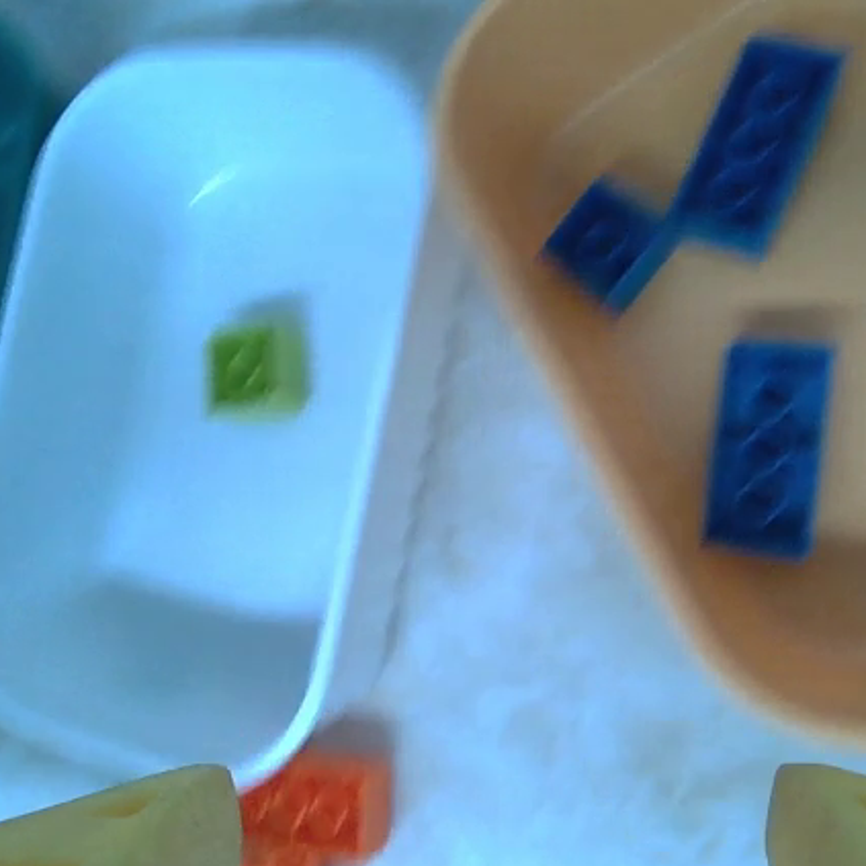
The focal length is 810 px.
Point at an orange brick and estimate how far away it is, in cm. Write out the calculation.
Position in the image: (326, 803)
Opposite edges: (310, 848), (322, 754)
Apparent span = sqrt((322 - 310)^2 + (848 - 754)^2) = 95 px
Physical span ≈ 3.3 cm
Distance from the camera = focal length * physical span / apparent span = 810 * 3.3 / 95 = 28.1 cm
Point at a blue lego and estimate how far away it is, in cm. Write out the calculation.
Position in the image: (768, 441)
Opposite edges: (755, 554), (780, 342)
Apparent span = sqrt((780 - 755)^2 + (554 - 342)^2) = 213 px
Physical span ≈ 6.5 cm
Distance from the camera = focal length * physical span / apparent span = 810 * 6.5 / 213 = 24.7 cm
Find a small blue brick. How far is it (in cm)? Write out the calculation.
Position in the image: (768, 121)
Opposite edges: (713, 244), (801, 46)
Apparent span = sqrt((801 - 713)^2 + (244 - 46)^2) = 217 px
Physical span ≈ 6.5 cm
Distance from the camera = focal length * physical span / apparent span = 810 * 6.5 / 217 = 24.3 cm
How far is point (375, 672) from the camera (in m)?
0.298
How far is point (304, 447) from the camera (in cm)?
32.2
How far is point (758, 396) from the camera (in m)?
0.248
